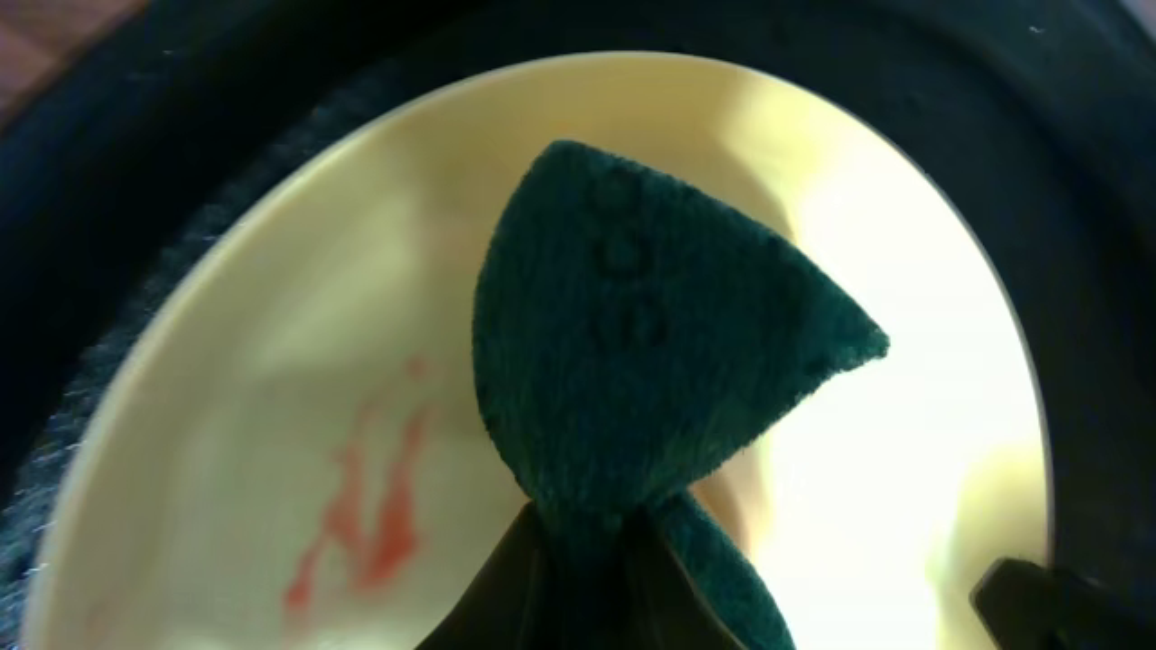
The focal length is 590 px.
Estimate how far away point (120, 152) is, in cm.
8.8
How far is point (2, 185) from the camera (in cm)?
8.4
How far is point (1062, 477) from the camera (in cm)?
17.0
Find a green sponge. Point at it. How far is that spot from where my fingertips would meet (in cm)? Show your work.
Where the fingertips would meet: at (577, 534), depth ≈ 9.5 cm
Green sponge: at (663, 325), depth ≈ 8.2 cm
Ahead = object depth - fingertip depth = 8.2 - 9.5 = -1.3 cm
Right of the fingertips ≈ 1.2 cm
Down from the fingertips ≈ -3.4 cm
Total distance = √(ahead² + right² + down²) = √((-1.3)² + 1.2² + (-3.4)²) = 3.8 cm
